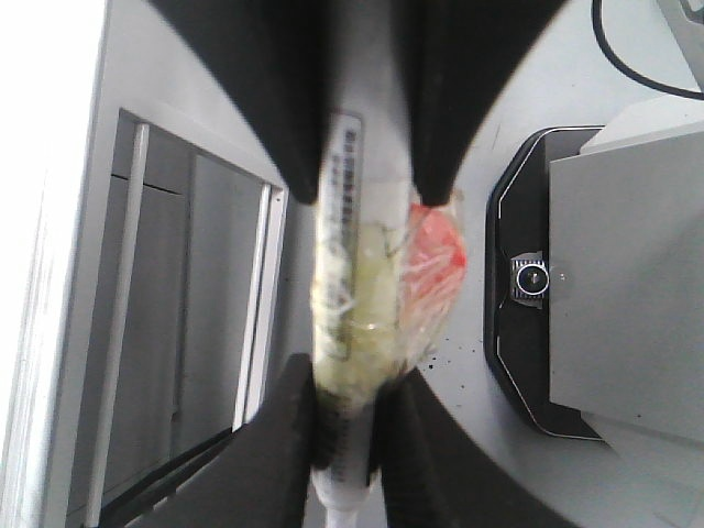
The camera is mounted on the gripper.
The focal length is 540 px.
Give me the depth of pixel (295,81). -> approx. 6.8 cm
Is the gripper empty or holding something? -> Holding something
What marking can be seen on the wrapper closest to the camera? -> It has a strip of dark printed characters running along its length.
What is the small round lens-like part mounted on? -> A black panel with angled corners
